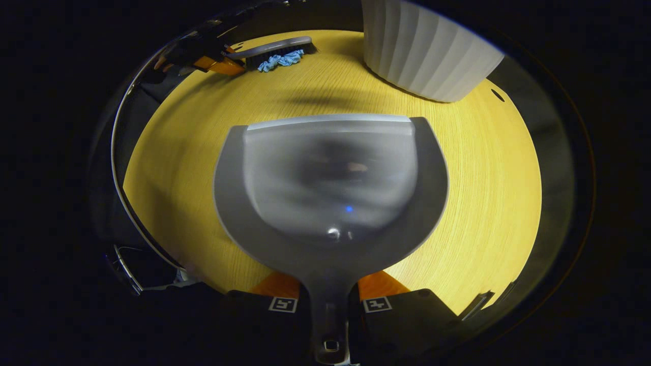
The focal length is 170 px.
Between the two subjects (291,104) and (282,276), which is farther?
(291,104)

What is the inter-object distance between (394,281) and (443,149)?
164 millimetres

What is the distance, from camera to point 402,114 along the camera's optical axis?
0.524 feet

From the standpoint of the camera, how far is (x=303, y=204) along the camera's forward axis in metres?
0.14

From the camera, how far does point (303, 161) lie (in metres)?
0.15

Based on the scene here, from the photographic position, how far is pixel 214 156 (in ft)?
0.54

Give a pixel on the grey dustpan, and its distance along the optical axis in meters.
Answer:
[330,178], 0.146 meters

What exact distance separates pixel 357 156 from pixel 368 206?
0.173ft

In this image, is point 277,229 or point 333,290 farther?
point 277,229

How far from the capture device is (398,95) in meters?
0.17

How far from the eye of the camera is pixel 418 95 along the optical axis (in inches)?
6.51

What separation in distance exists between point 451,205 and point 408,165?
2.81 inches

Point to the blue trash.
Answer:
(277, 61)

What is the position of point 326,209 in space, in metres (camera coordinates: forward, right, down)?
(0.142, 0.000, 0.023)

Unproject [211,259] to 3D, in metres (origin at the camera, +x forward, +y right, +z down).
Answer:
(0.137, -0.135, 0.097)

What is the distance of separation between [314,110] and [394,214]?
0.497 ft

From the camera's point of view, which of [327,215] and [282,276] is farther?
[327,215]

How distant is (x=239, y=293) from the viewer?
0.207 feet

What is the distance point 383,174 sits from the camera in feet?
0.47
